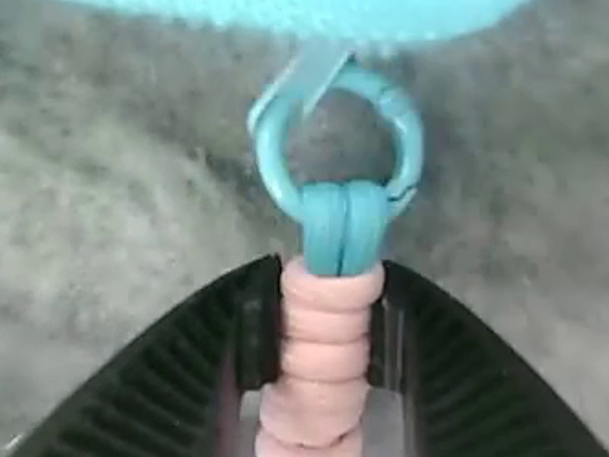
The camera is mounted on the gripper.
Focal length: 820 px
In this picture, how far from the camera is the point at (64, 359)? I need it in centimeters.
14.7 cm
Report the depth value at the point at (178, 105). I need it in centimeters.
12.4 cm
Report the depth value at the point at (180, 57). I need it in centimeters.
12.0 cm
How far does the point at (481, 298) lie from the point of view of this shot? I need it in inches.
5.4 in
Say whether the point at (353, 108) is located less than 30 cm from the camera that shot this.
yes
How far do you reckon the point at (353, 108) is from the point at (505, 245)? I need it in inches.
1.3 in
